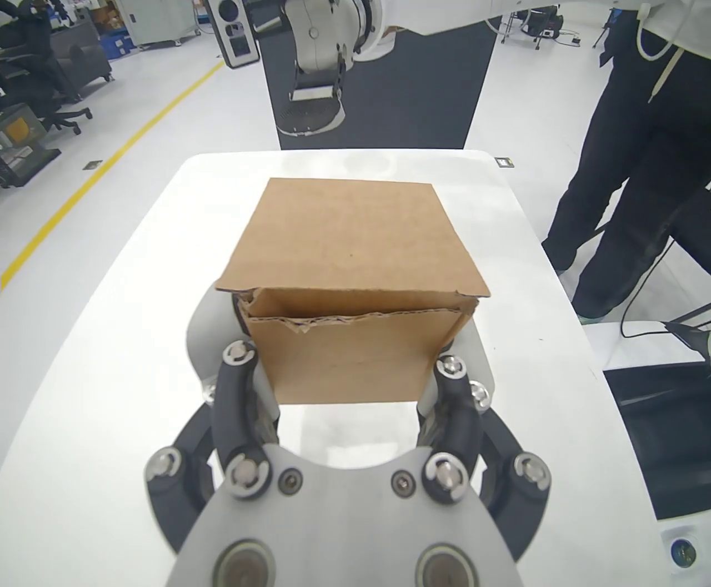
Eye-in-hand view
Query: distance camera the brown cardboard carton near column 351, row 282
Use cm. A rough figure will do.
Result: roughly 8 centimeters
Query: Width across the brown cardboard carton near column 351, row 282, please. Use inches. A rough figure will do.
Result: roughly 3 inches
